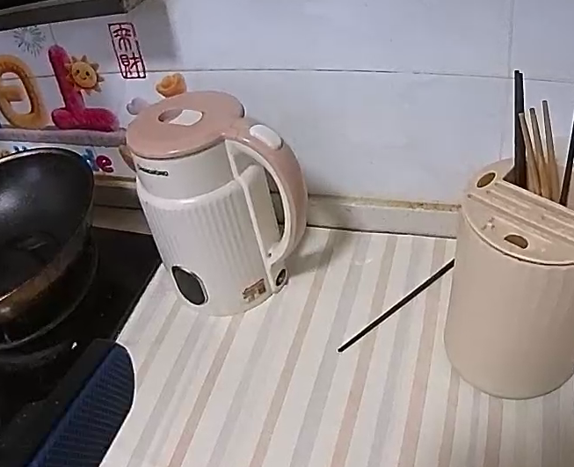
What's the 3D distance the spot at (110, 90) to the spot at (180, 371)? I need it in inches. 15.1 inches
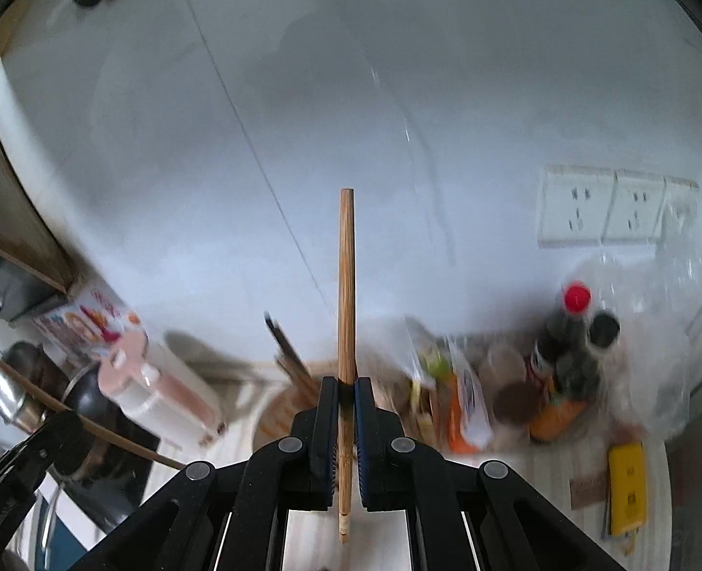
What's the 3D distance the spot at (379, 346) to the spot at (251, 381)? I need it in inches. 12.7 inches
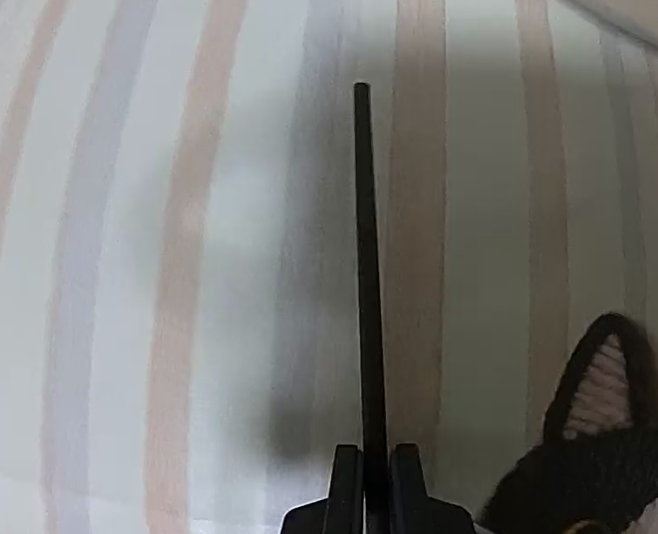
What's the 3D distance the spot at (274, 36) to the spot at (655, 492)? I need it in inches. 6.9 inches
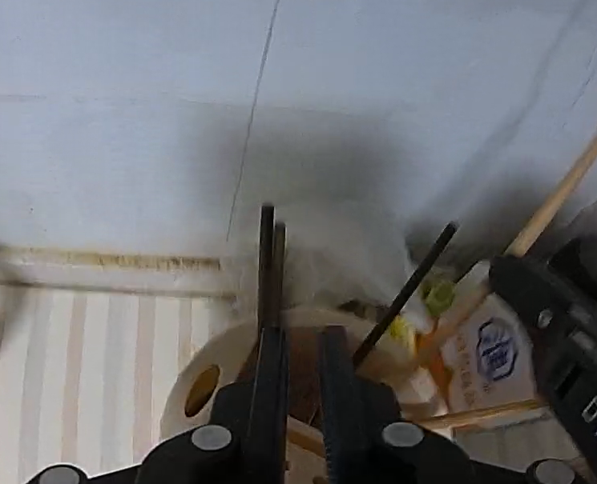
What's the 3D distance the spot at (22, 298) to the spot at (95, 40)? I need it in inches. 11.5 inches
